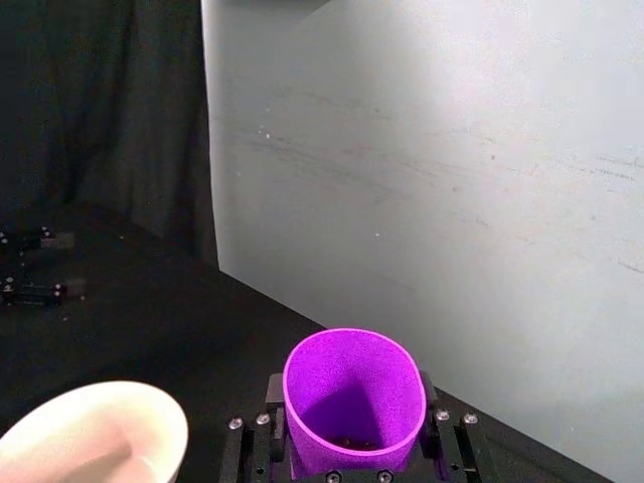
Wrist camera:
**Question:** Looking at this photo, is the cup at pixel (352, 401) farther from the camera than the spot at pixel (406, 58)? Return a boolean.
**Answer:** False

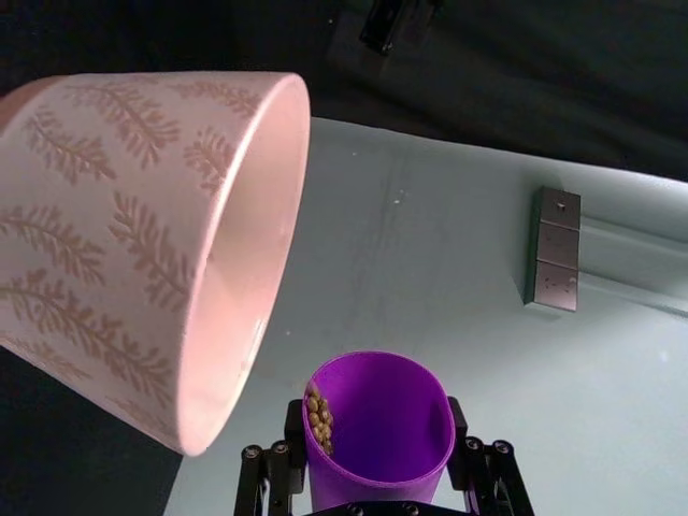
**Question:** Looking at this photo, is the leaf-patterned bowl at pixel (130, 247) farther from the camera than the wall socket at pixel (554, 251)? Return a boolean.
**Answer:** False

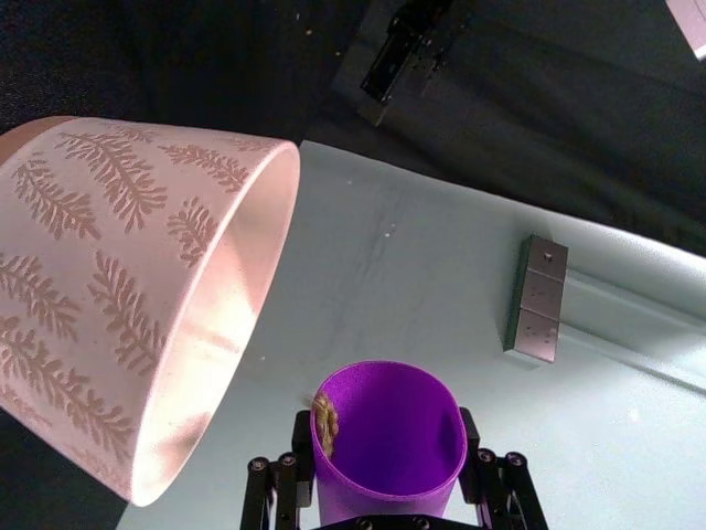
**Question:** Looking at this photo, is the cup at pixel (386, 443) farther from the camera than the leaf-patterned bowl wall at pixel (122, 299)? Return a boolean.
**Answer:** True

